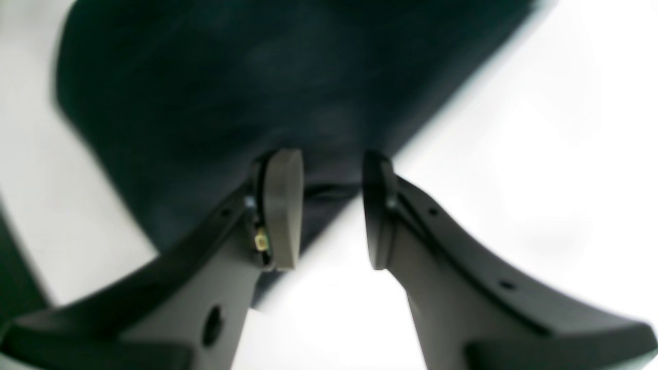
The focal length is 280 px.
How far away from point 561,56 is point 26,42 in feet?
1.189

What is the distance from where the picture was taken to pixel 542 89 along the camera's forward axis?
0.161 meters

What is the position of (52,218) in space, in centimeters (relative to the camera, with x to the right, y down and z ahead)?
(-19.4, 2.3, 19.4)

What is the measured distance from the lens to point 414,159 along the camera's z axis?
0.562 ft

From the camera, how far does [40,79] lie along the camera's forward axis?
20.0 cm

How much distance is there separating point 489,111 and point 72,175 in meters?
0.278

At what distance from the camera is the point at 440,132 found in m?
0.171

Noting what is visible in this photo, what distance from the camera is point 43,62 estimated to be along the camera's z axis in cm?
20.1

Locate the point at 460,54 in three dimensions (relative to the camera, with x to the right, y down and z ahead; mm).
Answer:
(78, -78, 167)

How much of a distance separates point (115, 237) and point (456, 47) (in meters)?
0.249

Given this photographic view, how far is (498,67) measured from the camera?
0.165 metres

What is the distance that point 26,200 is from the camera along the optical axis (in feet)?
0.648

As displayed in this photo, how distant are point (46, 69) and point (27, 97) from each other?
2.5 centimetres

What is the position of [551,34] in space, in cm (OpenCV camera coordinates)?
(12.7, -8.6, 15.9)

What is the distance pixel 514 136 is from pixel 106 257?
0.885 feet

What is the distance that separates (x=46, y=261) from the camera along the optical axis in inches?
7.59

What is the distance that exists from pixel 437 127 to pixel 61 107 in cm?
25.4

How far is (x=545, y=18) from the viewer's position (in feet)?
0.525
